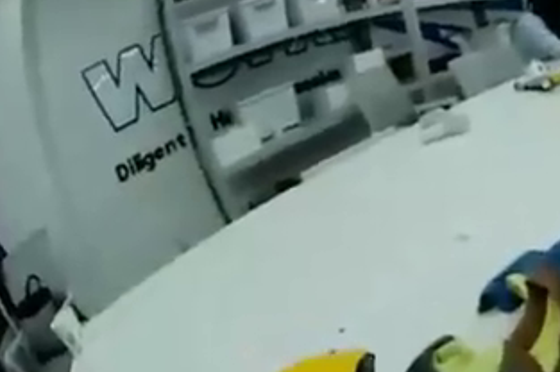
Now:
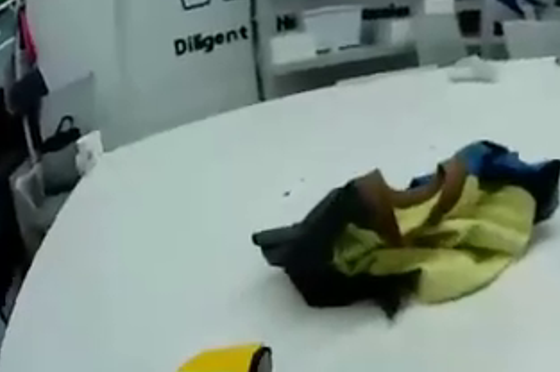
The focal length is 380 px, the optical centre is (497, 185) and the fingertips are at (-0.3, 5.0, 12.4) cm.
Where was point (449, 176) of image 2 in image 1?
[555, 294]
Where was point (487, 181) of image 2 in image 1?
out of view
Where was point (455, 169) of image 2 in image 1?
[556, 282]
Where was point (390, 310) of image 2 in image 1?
out of view
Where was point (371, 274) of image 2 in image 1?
out of view
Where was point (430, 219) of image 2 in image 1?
out of view
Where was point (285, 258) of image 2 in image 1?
out of view
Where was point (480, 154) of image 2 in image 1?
out of view
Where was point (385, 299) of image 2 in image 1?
out of view
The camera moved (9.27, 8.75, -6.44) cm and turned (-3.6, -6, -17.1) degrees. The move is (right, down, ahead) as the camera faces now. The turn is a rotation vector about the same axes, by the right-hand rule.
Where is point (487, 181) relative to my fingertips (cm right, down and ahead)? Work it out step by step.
Match in image 1: out of view, so can't triangulate
Estimated depth ≈ 36.3 cm
Right of the camera = (x - centre x) × depth / focal length = (487 - 497) × 36.3 / 380 = -1.0 cm
Down from the camera = (y - centre y) × depth / focal length = (181 - 185) × 36.3 / 380 = -0.4 cm
Offset = (right, down, depth) - fingertips = (-1.0, -0.4, 36.3) - (-0.3, 5.0, 12.4) = (-0.7, -5.4, 23.9) cm
Would closing now pinch that exact spot? no
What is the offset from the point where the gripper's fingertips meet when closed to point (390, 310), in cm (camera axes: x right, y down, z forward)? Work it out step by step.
Match in image 1: out of view, so can't triangulate
Estimated depth ≈ 26.8 cm
Right of the camera ≈ -8.0 cm
Down from the camera ≈ 9.4 cm
Offset = (right, down, depth) - fingertips = (-8.0, 9.4, 26.8) - (-0.3, 5.0, 12.4) = (-7.7, 4.4, 14.4) cm
Would closing now pinch that exact spot? no
